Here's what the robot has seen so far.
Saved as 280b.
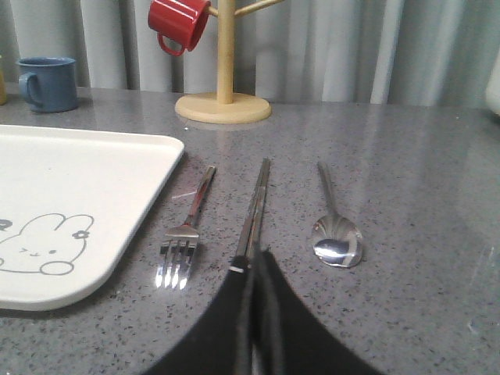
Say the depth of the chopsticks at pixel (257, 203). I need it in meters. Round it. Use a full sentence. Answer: The chopsticks at pixel (257, 203) lie at roughly 0.33 metres from the camera.
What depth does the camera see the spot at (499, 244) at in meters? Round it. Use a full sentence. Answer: The camera is separated from the spot at (499, 244) by 0.29 metres.
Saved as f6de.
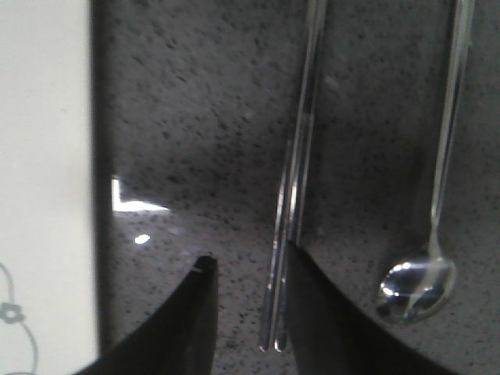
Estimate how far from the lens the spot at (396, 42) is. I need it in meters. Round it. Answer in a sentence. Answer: The camera's distance to the spot at (396, 42) comes out to 0.17 metres.
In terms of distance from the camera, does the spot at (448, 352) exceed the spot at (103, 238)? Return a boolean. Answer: True
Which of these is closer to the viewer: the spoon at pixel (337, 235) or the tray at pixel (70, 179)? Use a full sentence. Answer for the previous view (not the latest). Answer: Of the tray at pixel (70, 179) and the spoon at pixel (337, 235), the one nearer the lens is the spoon.
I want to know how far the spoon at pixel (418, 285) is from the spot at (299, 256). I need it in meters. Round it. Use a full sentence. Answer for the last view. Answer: The segment joining the spoon at pixel (418, 285) and the spot at (299, 256) has a length of 0.11 metres.
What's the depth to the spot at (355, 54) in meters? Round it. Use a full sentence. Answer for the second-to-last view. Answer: The distance from the camera to the spot at (355, 54) is 0.66 metres.
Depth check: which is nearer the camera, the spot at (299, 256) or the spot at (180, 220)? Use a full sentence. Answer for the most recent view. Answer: Between the spot at (299, 256) and the spot at (180, 220), the lens is nearest to the spot at (299, 256).
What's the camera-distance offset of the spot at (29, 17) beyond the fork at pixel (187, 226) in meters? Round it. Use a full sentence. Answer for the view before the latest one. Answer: The range offset of the spot at (29, 17) beyond the fork at pixel (187, 226) is 0.38 metres.
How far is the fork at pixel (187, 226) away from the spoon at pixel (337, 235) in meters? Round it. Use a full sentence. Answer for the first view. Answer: From the fork at pixel (187, 226) to the spoon at pixel (337, 235) it is 0.11 metres.
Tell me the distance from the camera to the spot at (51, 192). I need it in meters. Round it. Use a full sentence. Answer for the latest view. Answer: In camera coordinates, the spot at (51, 192) has a depth of 0.16 metres.
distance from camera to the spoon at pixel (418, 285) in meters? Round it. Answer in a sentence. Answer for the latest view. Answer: The camera's distance to the spoon at pixel (418, 285) comes out to 0.19 metres.
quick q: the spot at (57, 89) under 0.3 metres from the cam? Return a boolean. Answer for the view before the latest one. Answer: False
